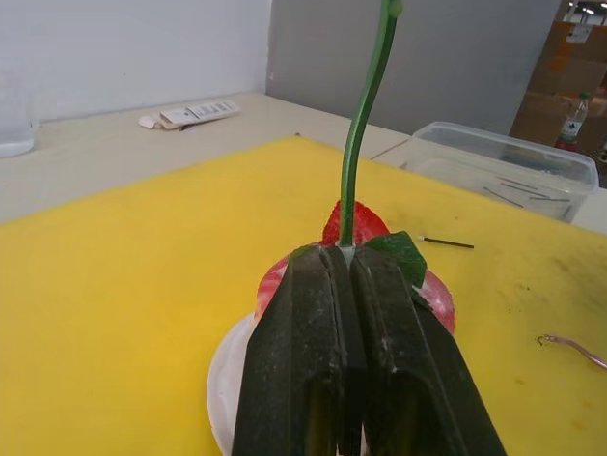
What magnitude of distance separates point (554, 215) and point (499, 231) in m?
0.11

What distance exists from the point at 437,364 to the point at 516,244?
34.2cm

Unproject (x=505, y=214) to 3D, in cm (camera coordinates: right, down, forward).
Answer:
(21.7, -1.4, 40.3)

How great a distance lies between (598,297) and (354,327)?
0.32 m

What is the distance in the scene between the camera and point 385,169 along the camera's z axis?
1.578 feet

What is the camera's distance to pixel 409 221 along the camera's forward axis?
37.0 centimetres

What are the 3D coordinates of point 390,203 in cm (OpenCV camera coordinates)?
(9.3, -2.6, 40.1)

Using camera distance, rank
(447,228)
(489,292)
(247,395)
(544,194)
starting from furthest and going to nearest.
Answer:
1. (544,194)
2. (447,228)
3. (489,292)
4. (247,395)

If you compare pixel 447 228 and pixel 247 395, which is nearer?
pixel 247 395

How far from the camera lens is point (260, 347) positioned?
0.205 ft

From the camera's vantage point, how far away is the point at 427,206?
40.2cm

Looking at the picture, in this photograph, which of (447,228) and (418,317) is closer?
(418,317)

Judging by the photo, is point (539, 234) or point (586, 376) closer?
point (586, 376)

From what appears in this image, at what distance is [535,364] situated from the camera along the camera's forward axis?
228 mm

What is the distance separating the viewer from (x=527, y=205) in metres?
0.45

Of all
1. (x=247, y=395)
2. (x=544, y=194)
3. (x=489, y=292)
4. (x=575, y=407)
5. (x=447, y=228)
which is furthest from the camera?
(x=544, y=194)

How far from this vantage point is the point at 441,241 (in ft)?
1.11

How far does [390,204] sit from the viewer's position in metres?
0.40

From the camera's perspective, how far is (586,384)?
0.22m

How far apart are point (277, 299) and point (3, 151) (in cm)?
54.2

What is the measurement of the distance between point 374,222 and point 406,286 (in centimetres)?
7.8

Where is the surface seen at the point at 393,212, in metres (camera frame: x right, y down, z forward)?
(0.091, -0.016, 0.384)

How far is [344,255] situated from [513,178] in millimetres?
500
